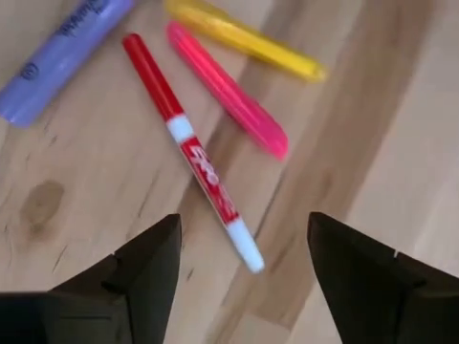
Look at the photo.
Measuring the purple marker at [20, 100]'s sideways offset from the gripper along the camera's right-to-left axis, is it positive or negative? positive
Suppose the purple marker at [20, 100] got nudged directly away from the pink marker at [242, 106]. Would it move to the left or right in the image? left
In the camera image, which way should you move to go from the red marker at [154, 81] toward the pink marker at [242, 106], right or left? right
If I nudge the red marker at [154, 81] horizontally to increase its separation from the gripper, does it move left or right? left
